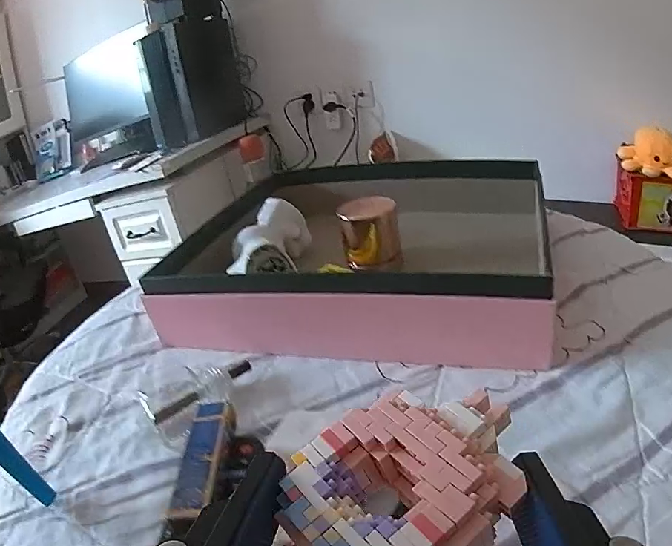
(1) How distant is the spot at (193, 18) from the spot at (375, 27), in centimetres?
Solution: roughly 53.0 centimetres
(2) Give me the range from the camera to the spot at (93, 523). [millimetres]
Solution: The spot at (93, 523) sits about 191 millimetres away.
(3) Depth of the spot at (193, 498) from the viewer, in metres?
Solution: I'd say 0.171 metres.
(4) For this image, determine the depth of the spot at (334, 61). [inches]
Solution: 51.5 inches from the camera.
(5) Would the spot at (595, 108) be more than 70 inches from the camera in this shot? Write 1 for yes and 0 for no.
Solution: 0
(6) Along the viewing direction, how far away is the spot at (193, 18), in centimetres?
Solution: Estimated at 114.7 centimetres.
